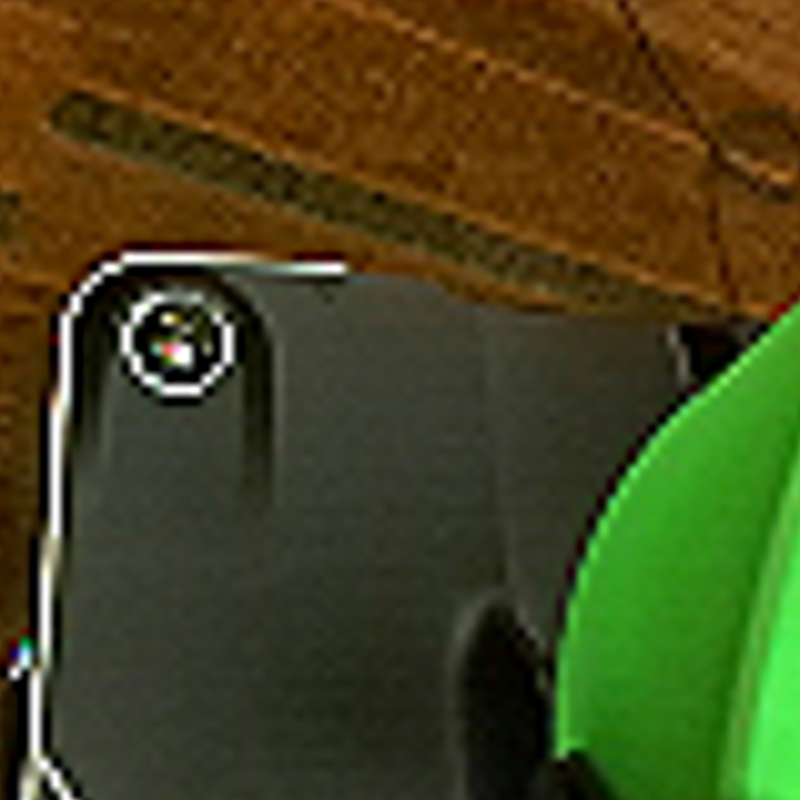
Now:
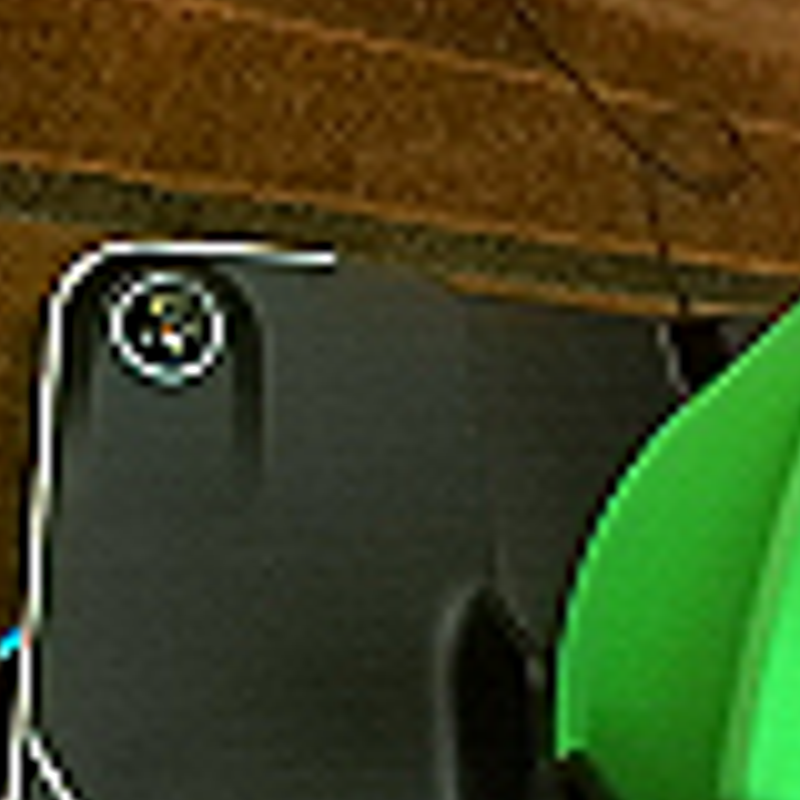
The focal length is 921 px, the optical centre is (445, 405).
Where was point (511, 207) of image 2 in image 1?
[593, 232]
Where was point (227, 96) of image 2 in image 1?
[345, 84]
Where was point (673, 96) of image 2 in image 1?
[769, 160]
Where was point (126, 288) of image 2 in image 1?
moved
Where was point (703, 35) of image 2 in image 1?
out of view
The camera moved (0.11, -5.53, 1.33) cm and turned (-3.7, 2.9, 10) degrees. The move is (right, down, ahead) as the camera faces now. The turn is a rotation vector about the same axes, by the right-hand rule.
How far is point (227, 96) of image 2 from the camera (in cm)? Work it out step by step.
Same point in image 1: (345, 84)
Lens distortion: small
Corrected for the turn = (345, 84) rotated by (3.7, -2.9, -10) degrees = (233, 40)
Disparity in y = 40 - 96 = -56 px
Pixels from centre = 40 - 405 = -365 px
Depth = (focal length · move down - pixels from centre · move ahead) / disparity = (921 · (-5.53) - (-365) · 1.33) / (-56) = (-5093.13 - (-485.45)) / (-56) = -4607.68 / (-56) = 82.3 cm
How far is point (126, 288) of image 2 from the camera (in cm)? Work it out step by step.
Same point in image 1: it moved, so can't triangulate
Estimated depth ≈ 47.5 cm
